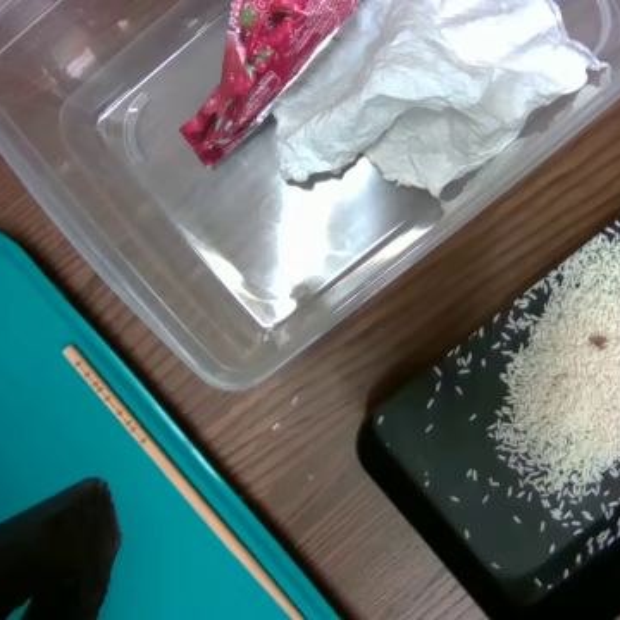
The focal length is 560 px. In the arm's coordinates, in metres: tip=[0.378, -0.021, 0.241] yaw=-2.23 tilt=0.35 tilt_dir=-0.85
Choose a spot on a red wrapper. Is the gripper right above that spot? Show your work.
Red wrapper: at (279, 28)
Where the gripper would land: (354, 329)
Error right in the picture: about -0.040 m
Error up in the picture: about 0.161 m
Picture right, in the arm's axes = (cos(yaw), sin(yaw)) = (cos(-2.23), sin(-2.23)) = (-0.612, -0.790)
Picture up, in the arm's axes = (-sin(yaw), cos(yaw)) = (0.790, -0.612)
Move = error right * picture right + error up * picture up = -0.040 * (-0.612, -0.790) + 0.161 * (0.790, -0.612) = (0.152, -0.067) m
Goal = tip + move = (0.378, -0.021) + (0.152, -0.067) = (0.530, -0.088) m
Distance to move = sqrt(0.152^2 + (-0.067)^2) = 0.166 m
Lined up (within 0.02 m)? 0.166 >= 0.02, so no
